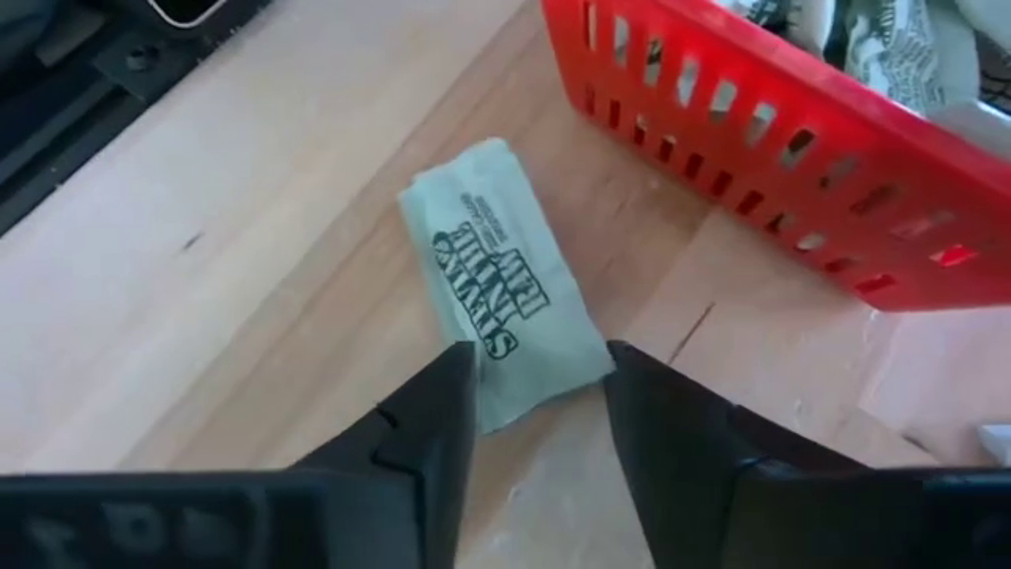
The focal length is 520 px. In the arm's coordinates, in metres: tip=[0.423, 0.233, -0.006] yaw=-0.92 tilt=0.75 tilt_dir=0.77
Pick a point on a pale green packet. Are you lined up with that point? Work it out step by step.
Pale green packet: at (504, 301)
Going straight down, the gripper lands at: (551, 370)
Error right in the image ≈ -0.009 m
Error up in the image ≈ 0.014 m
Image right, in the arm's axes = (cos(yaw), sin(yaw)) = (cos(-0.92), sin(-0.92)) = (0.606, -0.796)
Image up, in the arm's axes = (-sin(yaw), cos(yaw)) = (0.796, 0.606)
Move = error right × image right + error up × image up = -0.009 × (0.606, -0.796) + 0.014 × (0.796, 0.606) = (0.006, 0.016) m
Goal = tip + move = (0.423, 0.233) + (0.006, 0.016) = (0.429, 0.249) m
Distance to move = √(0.006² + 0.016²) = 0.017 m
Lined up (within 0.02 m)? 0.017 < 0.02, so yes
